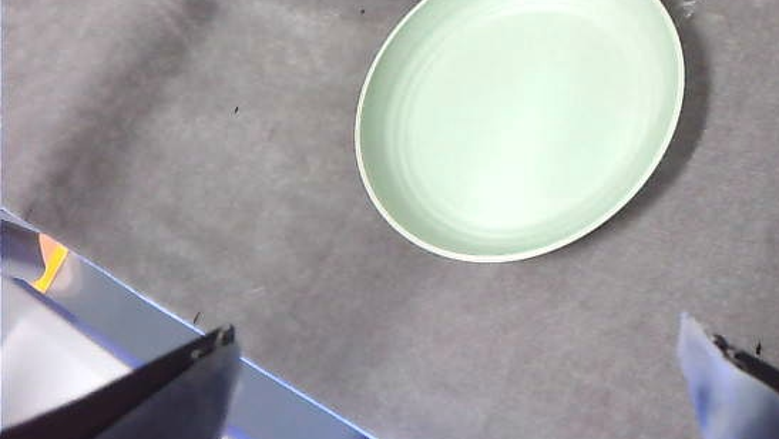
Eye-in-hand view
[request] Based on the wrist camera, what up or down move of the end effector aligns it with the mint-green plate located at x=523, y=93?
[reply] up 0.3 cm
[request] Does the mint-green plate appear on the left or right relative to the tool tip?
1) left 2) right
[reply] 2
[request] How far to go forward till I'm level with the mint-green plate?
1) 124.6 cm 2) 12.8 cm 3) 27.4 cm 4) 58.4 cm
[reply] 3
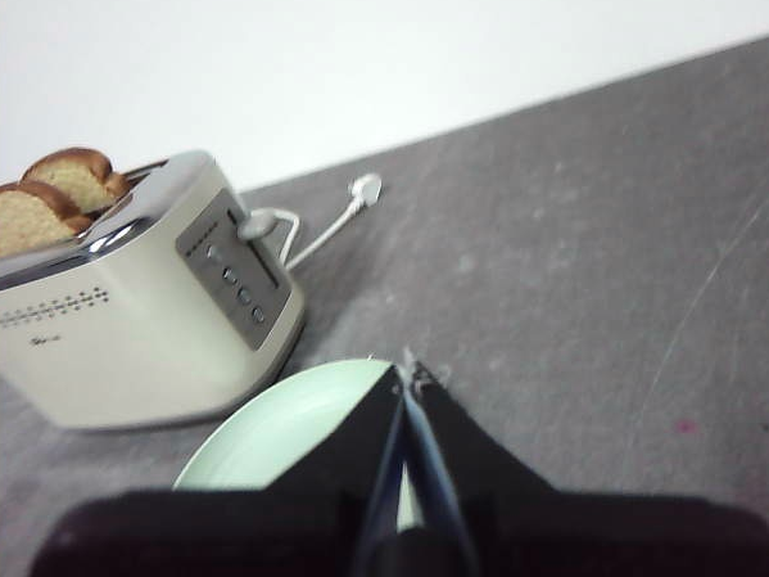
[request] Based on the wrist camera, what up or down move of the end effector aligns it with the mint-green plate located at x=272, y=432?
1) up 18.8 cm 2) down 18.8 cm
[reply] 2
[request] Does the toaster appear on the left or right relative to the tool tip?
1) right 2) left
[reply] 2
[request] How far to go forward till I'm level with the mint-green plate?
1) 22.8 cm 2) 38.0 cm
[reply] 1
